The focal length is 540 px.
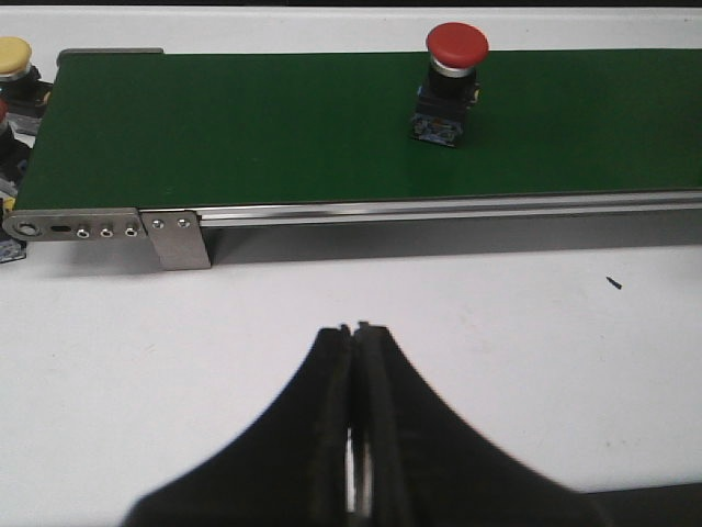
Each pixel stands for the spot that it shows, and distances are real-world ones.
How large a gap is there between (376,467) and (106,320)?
33.9 cm

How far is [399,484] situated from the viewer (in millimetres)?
66

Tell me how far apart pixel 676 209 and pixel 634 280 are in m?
0.06

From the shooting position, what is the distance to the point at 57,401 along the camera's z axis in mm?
334

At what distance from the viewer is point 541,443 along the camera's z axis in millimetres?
337

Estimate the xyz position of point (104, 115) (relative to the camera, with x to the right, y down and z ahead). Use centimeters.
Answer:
(-17.2, -8.6, 37.7)

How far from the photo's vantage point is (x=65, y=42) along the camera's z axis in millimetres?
521

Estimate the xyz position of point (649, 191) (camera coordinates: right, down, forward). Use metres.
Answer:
(0.201, -0.032, 0.366)

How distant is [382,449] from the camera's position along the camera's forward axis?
74 mm

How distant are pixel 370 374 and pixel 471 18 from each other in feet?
1.87

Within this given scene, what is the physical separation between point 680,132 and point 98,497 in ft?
1.49

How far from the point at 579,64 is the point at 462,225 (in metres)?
0.16

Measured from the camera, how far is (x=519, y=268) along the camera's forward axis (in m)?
0.41

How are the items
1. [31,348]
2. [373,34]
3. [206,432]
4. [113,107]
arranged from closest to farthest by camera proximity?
[206,432] → [31,348] → [113,107] → [373,34]

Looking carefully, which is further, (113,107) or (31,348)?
(113,107)

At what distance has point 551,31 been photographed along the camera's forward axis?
58.0 centimetres

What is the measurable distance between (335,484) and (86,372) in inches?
12.88

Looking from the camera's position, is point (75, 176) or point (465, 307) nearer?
point (75, 176)

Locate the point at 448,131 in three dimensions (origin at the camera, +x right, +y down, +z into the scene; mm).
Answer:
(66, -73, 367)

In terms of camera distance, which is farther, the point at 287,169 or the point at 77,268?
the point at 77,268

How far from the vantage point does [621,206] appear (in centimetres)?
37.3

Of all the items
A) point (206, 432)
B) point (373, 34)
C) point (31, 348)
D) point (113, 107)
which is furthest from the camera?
point (373, 34)

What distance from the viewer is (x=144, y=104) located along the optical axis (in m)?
0.39
